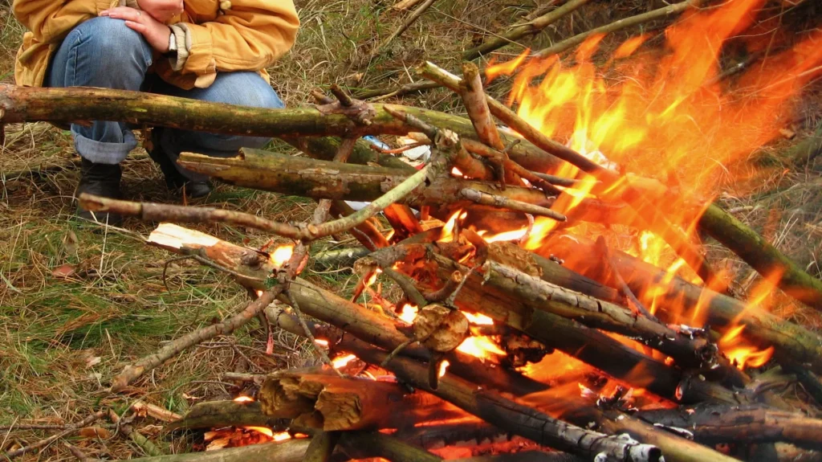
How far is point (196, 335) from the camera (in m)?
1.29
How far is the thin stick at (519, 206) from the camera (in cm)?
192.3
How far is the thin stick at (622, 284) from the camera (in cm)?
218.9
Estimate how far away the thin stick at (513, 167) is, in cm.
215.0
